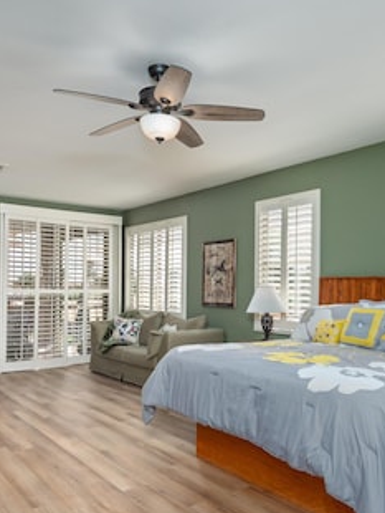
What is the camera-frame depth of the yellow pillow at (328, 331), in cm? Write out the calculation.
Edge pixels: (314, 330), (342, 330)
Actual size across the view ~ 24.0 cm
Apparent size = 342 - 314 = 28 px
Focal length ~ 480 px
Distance = focal length * actual size / apparent size = 480 * 24.0 / 28 = 411.4 cm
